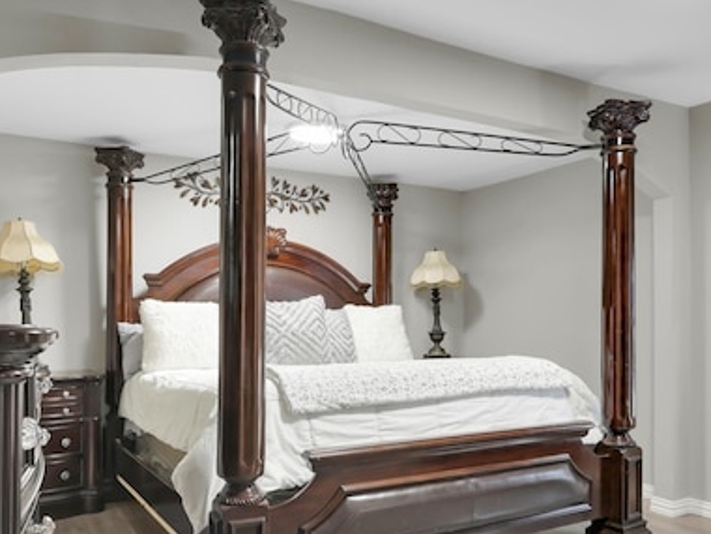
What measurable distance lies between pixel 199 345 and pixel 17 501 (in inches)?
132

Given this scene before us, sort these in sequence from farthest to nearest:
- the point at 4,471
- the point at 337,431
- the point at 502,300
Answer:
the point at 502,300, the point at 337,431, the point at 4,471

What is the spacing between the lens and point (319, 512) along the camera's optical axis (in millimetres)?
2457

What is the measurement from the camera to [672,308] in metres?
3.83

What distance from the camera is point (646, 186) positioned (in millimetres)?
3887

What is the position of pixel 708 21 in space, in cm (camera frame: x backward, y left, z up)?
(-283, -145, 100)

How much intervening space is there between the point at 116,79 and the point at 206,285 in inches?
66.6

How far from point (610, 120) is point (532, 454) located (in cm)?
165

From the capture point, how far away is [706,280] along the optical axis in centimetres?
383

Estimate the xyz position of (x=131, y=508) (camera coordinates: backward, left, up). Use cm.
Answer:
(-396, 136, -147)

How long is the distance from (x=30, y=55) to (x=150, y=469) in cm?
210

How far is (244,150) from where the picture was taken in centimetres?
230

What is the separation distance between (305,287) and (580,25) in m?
2.71

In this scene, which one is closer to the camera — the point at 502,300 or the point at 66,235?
the point at 66,235

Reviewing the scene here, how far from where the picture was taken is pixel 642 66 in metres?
3.32

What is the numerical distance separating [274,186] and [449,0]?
2.55 meters

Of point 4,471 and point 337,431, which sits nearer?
point 4,471

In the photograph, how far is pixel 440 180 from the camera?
545 centimetres

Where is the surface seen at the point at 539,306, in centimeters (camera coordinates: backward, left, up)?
(-493, -137, -30)

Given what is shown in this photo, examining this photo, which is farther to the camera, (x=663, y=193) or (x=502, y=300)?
(x=502, y=300)

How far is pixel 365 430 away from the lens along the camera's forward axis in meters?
2.63

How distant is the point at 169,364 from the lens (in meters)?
3.90

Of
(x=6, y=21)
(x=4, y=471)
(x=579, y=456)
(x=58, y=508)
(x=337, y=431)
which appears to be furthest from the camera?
(x=58, y=508)
